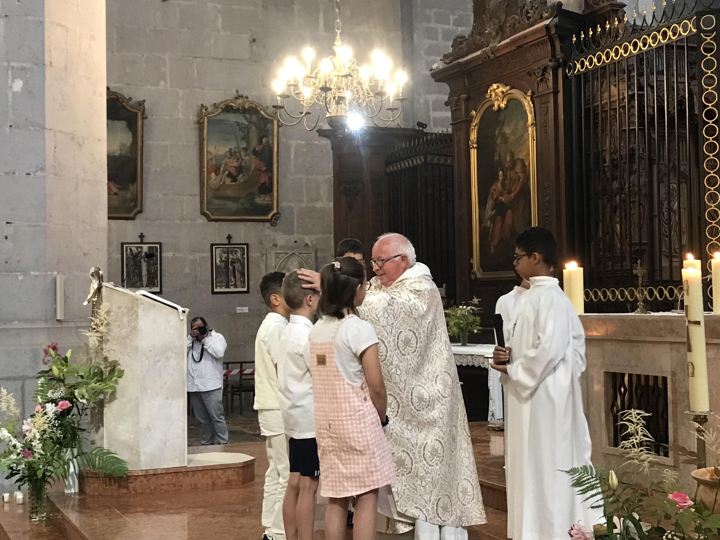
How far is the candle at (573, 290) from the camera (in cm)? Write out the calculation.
Edge pixels: (575, 261), (577, 312)
Real span ≈ 28.9 cm
Span in pixels = √((577 − 575)² + (312 − 261)²) = 51 px
Focal length ≈ 850 px
Distance from the camera = focal length × real span ÷ span in pixels = 850 × 28.9 ÷ 51 = 481.7 cm
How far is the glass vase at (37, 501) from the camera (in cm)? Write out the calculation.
Edge pixels: (37, 477), (37, 520)
Real span ≈ 28.5 cm
Span in pixels = 520 − 477 = 43 px
Distance from the camera = focal length × real span ÷ span in pixels = 850 × 28.5 ÷ 43 = 563.4 cm
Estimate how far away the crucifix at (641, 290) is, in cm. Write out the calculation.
Edge pixels: (639, 259), (639, 313)
Real span ≈ 37.7 cm
Span in pixels = 313 − 259 = 54 px
Distance from the camera = focal length × real span ÷ span in pixels = 850 × 37.7 ÷ 54 = 593.4 cm
